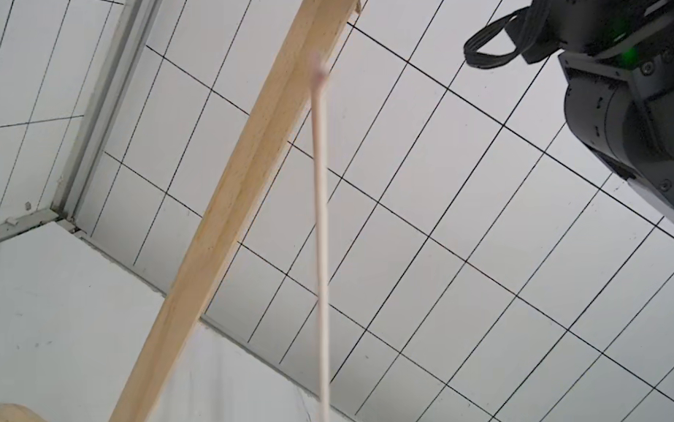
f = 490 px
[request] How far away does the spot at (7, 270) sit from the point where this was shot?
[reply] about 0.549 m
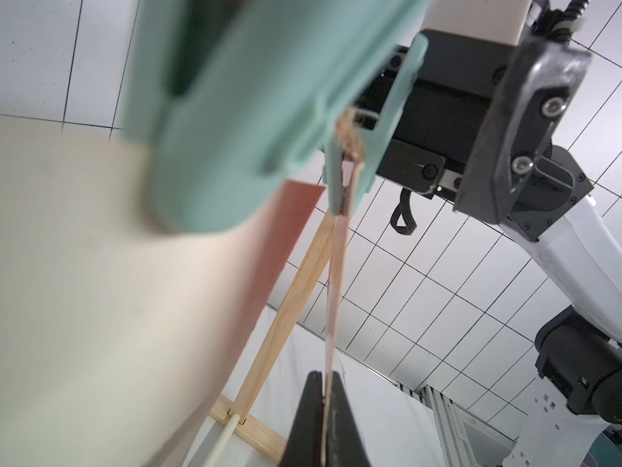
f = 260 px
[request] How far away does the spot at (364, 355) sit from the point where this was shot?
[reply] about 0.711 m
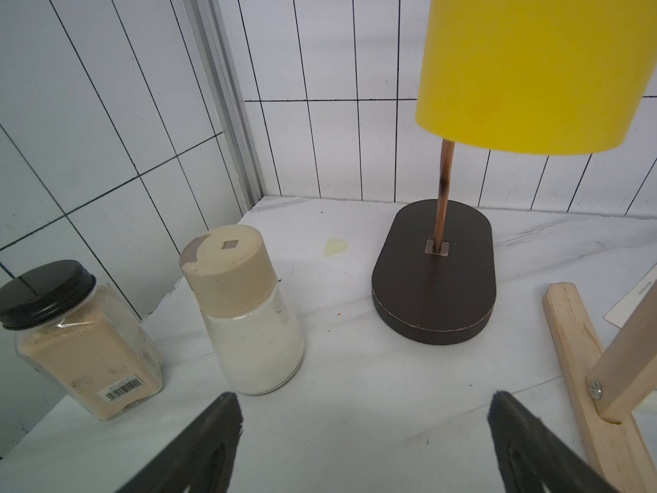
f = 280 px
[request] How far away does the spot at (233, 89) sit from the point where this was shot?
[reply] about 0.425 m
